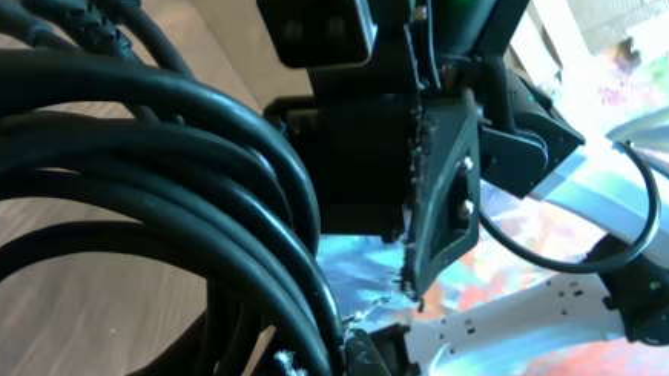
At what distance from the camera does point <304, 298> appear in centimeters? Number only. 8.6
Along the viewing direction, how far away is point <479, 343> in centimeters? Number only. 47.8
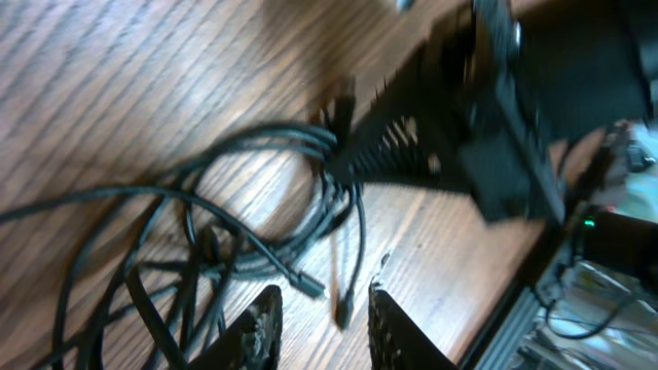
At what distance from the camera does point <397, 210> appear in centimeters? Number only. 27.4
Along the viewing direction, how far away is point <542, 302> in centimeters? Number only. 39.6
